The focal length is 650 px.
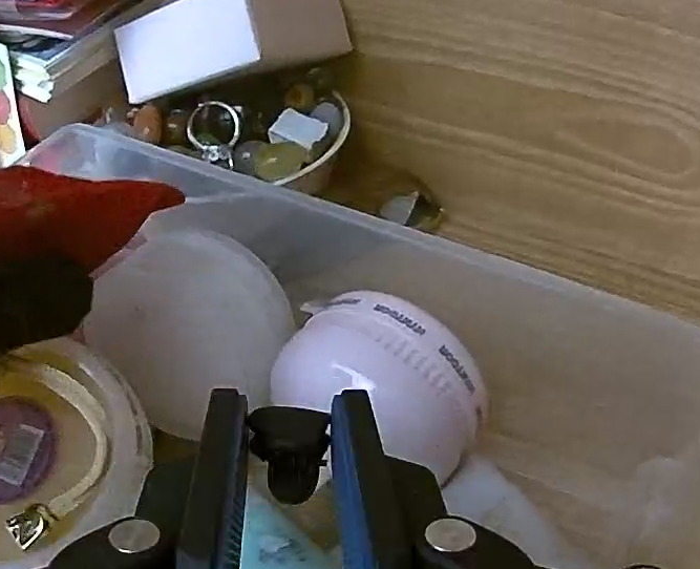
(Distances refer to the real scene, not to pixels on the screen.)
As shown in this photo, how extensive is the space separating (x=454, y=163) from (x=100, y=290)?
17.7 centimetres

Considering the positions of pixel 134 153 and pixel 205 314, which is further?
pixel 134 153

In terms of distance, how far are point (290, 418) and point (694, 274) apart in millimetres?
228

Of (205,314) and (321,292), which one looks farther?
(321,292)

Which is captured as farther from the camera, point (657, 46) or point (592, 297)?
point (657, 46)

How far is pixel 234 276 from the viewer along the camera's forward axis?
0.623 ft

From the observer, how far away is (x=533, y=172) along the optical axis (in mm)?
282

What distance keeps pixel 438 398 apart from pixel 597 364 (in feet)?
0.17

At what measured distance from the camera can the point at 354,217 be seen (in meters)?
0.19

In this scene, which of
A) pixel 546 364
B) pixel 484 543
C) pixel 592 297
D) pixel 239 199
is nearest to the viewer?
pixel 484 543

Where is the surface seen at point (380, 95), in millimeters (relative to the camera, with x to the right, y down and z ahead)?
(15, -87, 291)

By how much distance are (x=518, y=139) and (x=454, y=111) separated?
0.03 m

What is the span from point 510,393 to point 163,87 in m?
0.17

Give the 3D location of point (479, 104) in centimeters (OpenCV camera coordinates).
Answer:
(5.7, -7.8, 27.2)

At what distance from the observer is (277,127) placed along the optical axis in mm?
253

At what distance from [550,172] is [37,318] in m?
0.22

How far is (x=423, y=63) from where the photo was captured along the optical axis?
0.892ft

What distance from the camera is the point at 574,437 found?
201 millimetres

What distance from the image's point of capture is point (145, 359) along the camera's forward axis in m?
0.18

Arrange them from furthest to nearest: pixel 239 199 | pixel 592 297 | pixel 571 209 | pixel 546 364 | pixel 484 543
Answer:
pixel 571 209 > pixel 239 199 > pixel 546 364 > pixel 592 297 > pixel 484 543

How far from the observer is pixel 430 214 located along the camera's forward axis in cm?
30.1

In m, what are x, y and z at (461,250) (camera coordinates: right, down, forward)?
(0.031, -0.009, 0.180)

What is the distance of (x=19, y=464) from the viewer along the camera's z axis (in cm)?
13.7
